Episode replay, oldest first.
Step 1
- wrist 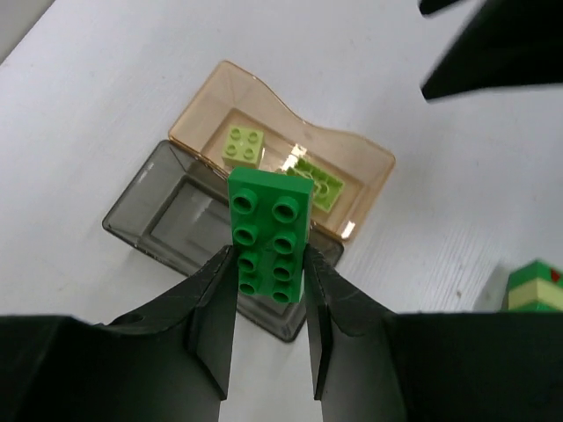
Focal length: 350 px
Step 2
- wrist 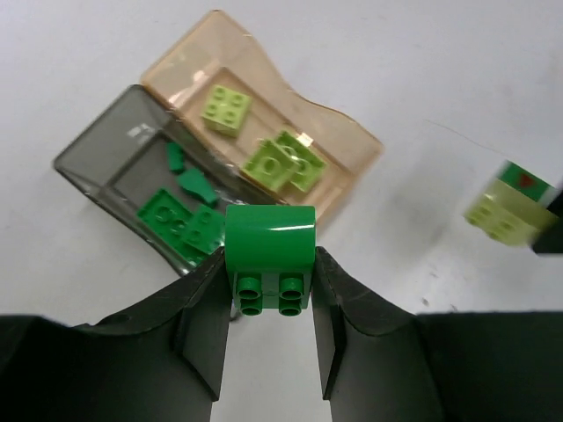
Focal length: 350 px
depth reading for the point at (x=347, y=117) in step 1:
33.6 centimeters.
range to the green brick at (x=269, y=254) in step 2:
12.4 centimeters.
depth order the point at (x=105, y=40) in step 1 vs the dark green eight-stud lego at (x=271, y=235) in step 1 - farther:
The point at (x=105, y=40) in step 1.
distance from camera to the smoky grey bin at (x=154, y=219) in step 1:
30.5 centimeters.
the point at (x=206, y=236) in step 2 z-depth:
25.9 centimeters.
